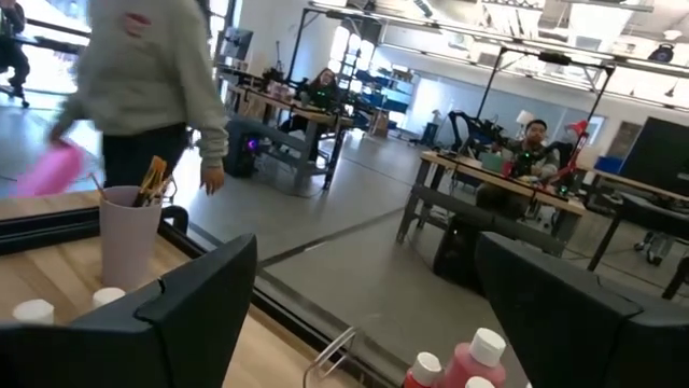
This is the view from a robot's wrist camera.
1. Work out which of the spot at (312,208) and the spot at (200,201) is closer to the camera.
spot at (200,201)
2. From the camera's point of view, is the spot at (319,305) or the spot at (645,181) farther away?
spot at (645,181)
3. Identify whichever of the spot at (281,147) and the spot at (651,162) lies farther from the camera.
spot at (281,147)
4. Please compute the straight-line distance between the spot at (281,147) and the spot at (645,181). Give it in meters.
3.02
5. Work out how far the spot at (393,134) is from the camera's viewpoint. Give it in meters.
5.25
